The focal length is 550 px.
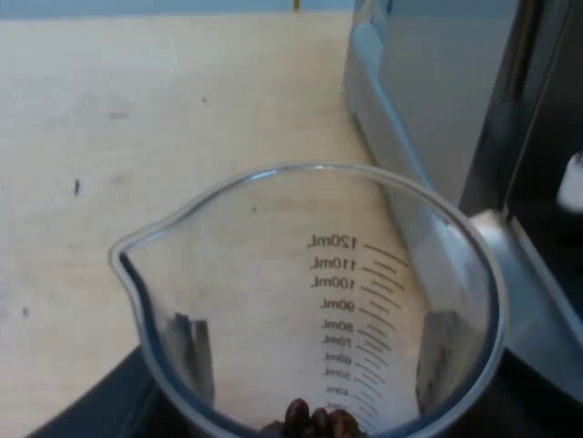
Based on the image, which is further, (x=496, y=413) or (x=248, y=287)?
(x=248, y=287)

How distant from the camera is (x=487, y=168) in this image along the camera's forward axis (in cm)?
21.2

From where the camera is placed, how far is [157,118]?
36.0 centimetres

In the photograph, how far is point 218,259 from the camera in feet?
0.347

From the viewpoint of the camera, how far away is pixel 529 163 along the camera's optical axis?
21.0 centimetres

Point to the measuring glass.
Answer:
(364,274)

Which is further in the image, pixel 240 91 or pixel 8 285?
pixel 240 91

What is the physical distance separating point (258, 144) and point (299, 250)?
9.52 inches

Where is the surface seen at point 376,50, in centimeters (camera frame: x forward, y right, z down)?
(30.9, 4.3, -10.1)

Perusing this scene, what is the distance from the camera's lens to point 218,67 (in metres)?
0.407

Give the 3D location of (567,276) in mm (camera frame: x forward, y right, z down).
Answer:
(204, 98, 16)

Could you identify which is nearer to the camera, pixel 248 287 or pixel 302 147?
pixel 248 287

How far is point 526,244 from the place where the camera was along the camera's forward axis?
0.214 meters

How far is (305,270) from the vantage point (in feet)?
0.377

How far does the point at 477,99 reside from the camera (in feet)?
0.658

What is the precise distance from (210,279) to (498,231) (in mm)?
149

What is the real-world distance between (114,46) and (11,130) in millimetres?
116

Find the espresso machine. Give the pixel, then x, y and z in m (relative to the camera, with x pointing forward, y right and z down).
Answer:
(437, 90), at (0.232, 0.058, -0.059)

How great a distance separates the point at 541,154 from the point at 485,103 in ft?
0.102
